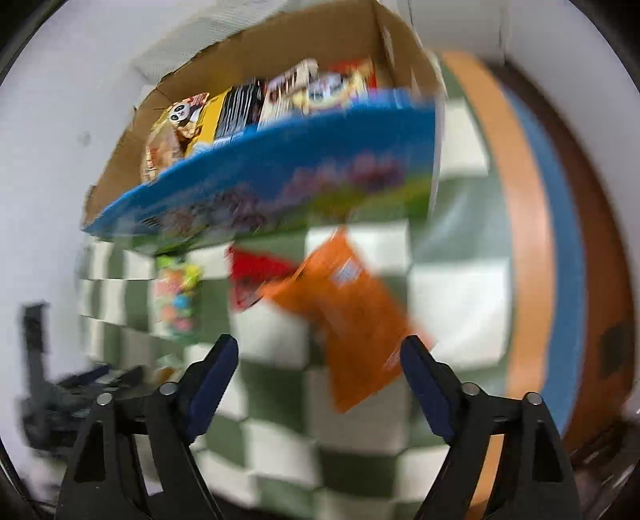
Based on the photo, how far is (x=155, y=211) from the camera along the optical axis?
0.159 meters

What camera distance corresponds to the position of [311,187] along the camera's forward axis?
0.463ft

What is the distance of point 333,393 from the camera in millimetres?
190

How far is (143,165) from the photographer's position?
23.1cm

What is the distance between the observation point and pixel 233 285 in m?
0.233

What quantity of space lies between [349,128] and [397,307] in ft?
0.428

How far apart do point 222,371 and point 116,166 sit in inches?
13.64

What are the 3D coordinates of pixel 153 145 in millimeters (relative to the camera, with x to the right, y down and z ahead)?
(-205, -157, 230)

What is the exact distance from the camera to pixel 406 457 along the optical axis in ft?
0.526

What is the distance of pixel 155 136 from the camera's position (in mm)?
231

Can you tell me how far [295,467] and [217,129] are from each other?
1.298 ft

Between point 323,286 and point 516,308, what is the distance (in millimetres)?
157

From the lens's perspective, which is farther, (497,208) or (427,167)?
(497,208)

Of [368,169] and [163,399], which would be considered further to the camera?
[368,169]

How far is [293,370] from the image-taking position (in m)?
0.205

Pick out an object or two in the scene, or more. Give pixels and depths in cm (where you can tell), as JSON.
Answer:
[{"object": "orange bag", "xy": [348, 303], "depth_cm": 18.8}, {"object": "open cardboard box", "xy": [279, 55]}]

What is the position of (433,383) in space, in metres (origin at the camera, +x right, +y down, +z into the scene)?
(0.038, 0.037, 0.069)

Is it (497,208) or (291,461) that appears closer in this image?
(497,208)
